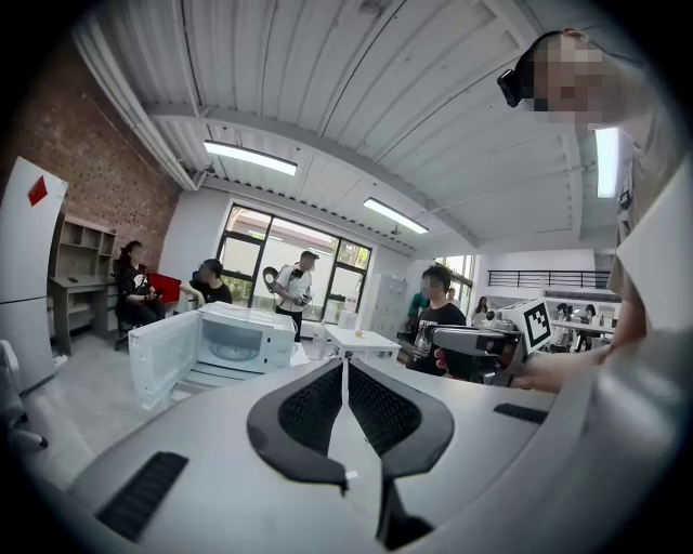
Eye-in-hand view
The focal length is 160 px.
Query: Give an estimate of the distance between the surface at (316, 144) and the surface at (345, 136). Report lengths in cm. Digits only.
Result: 34
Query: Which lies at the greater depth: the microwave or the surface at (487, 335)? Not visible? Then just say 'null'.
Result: microwave
